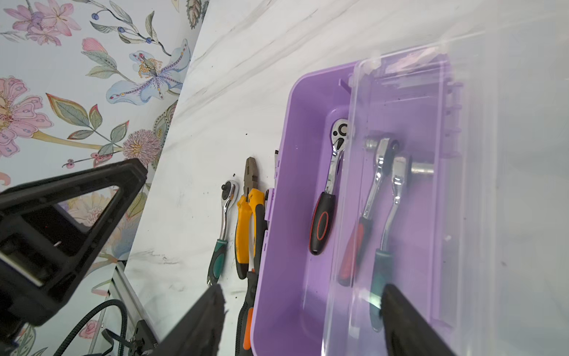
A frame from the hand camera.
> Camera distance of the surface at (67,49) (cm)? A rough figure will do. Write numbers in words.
Fifty-two centimetres
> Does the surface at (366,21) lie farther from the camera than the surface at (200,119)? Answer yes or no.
No
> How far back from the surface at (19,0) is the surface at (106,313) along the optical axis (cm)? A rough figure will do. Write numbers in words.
Nineteen centimetres
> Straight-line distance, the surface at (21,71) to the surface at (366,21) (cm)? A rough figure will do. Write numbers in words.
Sixty-four centimetres
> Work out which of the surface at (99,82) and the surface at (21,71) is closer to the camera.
The surface at (21,71)
